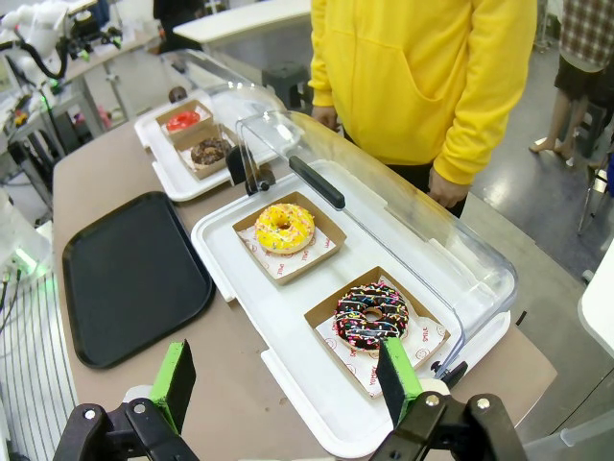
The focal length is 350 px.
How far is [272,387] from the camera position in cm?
43.3

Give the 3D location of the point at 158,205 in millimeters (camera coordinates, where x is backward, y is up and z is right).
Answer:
(-701, 77, -304)

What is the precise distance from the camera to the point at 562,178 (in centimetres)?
166.4

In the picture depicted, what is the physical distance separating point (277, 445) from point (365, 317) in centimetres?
19.9

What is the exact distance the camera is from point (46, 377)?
600 millimetres

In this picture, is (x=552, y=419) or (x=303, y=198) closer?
(x=303, y=198)

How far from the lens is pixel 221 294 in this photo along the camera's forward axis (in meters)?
0.548

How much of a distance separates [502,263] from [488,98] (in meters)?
0.273

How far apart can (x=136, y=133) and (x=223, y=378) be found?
31.21 inches

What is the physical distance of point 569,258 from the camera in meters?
1.370

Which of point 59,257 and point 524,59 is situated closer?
point 524,59

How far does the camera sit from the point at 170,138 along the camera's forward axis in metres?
0.784

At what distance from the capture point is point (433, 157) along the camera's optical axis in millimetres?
616

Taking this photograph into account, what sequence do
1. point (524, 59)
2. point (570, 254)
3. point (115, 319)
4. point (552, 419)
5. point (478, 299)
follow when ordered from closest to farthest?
point (478, 299), point (524, 59), point (115, 319), point (552, 419), point (570, 254)

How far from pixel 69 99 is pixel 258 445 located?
199.3 cm

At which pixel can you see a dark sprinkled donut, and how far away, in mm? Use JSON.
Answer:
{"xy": [371, 315], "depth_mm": 450}

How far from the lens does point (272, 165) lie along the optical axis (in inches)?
28.29

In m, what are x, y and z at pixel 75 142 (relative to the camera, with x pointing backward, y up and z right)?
(-2.070, 0.705, -1.618)

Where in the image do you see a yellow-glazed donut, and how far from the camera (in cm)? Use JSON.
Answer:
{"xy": [284, 227], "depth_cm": 57.3}
